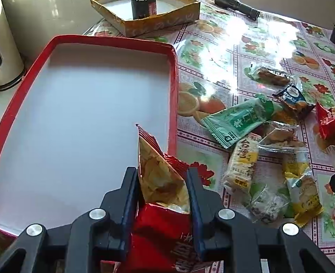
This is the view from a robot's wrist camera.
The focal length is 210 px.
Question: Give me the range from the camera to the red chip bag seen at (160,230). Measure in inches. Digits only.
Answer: 3.9

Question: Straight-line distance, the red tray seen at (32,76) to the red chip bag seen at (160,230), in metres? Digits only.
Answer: 0.272

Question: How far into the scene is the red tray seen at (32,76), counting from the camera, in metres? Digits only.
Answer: 0.250

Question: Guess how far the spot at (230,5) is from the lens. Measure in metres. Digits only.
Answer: 0.564

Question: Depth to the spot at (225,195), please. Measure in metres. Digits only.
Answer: 0.233

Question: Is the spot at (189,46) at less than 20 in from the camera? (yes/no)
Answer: yes

